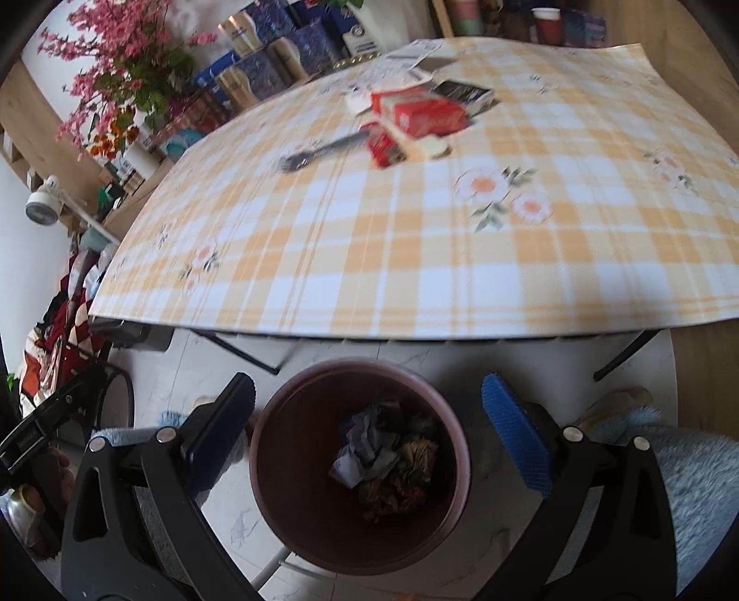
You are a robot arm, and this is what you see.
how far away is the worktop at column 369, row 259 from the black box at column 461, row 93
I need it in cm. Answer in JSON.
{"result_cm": 21.5}
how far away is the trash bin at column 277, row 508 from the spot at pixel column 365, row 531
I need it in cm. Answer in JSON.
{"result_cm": 13.2}
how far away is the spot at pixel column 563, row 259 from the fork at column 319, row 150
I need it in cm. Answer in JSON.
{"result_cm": 24.6}
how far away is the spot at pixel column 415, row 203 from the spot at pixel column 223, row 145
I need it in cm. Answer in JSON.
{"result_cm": 48.5}
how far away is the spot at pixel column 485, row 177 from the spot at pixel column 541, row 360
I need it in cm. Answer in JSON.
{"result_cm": 51.0}
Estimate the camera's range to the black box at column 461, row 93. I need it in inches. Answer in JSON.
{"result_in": 9.0}
